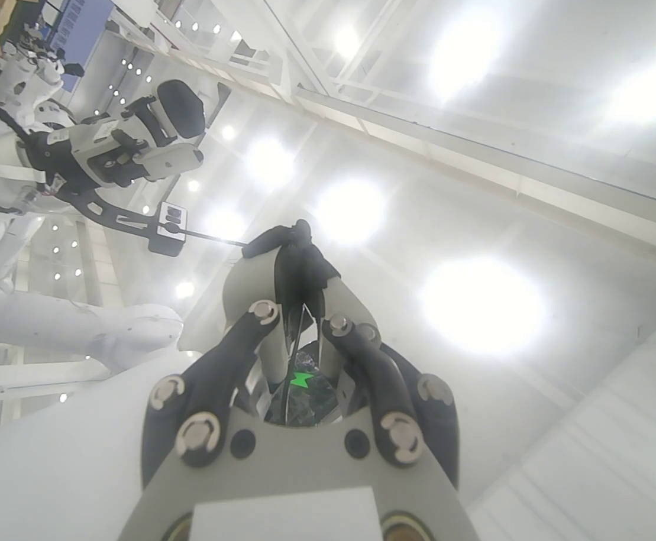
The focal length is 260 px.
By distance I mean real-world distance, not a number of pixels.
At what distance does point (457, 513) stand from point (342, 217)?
3.272m

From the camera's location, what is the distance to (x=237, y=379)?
0.080m

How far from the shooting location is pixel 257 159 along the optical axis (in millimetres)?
4545

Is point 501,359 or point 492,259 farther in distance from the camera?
point 492,259

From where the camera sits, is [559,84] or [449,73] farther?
[449,73]

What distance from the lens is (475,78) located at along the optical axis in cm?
285.0

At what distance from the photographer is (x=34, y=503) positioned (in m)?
0.231

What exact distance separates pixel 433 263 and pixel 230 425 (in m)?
2.829

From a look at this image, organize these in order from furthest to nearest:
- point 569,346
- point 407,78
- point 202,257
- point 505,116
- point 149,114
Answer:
point 202,257
point 407,78
point 505,116
point 569,346
point 149,114

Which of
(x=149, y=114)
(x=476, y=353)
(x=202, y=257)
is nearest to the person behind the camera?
(x=149, y=114)

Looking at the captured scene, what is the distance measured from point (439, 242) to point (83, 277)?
20.689 feet

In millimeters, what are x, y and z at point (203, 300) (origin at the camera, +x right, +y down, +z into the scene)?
(-2181, 495, 4438)

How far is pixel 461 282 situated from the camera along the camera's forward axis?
2285mm

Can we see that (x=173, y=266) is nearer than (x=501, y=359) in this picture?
No

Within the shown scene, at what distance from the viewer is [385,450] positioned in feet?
0.222

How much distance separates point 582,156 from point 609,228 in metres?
0.535

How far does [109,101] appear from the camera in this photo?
16.885 feet

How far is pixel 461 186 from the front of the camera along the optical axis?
2741mm

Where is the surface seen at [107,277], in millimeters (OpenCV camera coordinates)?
(-4415, 114, 4906)

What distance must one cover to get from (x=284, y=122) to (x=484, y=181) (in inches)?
131.24

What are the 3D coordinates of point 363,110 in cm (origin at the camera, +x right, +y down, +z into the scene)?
(37.9, -179.1, 287.6)

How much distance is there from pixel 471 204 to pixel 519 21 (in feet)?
6.208

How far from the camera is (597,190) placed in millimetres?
1725
